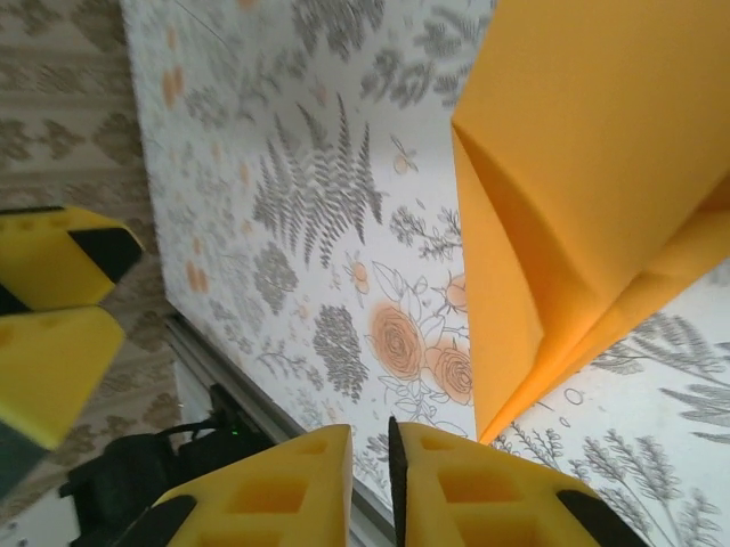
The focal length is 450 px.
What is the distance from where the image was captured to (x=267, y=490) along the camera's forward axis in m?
0.070

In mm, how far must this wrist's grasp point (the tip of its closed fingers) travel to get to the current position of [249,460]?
30

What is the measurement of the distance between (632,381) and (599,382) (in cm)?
1.1

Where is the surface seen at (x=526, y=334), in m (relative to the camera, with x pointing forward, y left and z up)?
(0.134, -0.047, -0.018)

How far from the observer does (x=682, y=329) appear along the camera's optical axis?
125 millimetres

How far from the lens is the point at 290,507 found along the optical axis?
0.069 metres

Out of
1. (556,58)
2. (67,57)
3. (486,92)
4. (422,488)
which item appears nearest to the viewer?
(422,488)

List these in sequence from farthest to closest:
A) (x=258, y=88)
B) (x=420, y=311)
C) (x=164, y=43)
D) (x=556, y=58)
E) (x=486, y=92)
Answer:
1. (x=164, y=43)
2. (x=258, y=88)
3. (x=420, y=311)
4. (x=486, y=92)
5. (x=556, y=58)

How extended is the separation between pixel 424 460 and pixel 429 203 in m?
0.138

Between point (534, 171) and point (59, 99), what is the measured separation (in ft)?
2.047

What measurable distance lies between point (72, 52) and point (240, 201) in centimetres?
38.6

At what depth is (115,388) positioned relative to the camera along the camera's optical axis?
66.1cm

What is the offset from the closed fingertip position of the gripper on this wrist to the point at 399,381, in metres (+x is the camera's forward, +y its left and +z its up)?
(0.143, -0.015, -0.022)

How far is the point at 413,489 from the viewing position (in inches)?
2.51

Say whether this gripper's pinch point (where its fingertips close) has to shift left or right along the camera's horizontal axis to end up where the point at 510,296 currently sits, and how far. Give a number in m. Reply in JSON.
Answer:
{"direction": "right", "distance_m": 0.044}

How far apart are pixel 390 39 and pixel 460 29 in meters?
0.040

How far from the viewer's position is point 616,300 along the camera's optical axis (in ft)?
0.389

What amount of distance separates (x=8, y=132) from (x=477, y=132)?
0.603 meters

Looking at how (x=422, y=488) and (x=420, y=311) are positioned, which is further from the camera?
(x=420, y=311)

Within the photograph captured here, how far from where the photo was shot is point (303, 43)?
0.809 ft

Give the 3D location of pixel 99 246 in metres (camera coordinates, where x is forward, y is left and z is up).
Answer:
(0.180, 0.109, 0.011)

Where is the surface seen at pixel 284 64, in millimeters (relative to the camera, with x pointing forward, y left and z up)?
(267, 51, 126)

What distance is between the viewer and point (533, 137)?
0.145 metres

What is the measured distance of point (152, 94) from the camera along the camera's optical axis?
50.9 centimetres

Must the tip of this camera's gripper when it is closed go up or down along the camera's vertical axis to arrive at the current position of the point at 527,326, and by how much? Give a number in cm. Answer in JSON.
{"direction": "up", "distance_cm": 2.0}

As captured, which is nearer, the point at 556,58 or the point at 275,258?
the point at 556,58

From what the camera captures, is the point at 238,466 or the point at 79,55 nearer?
the point at 238,466
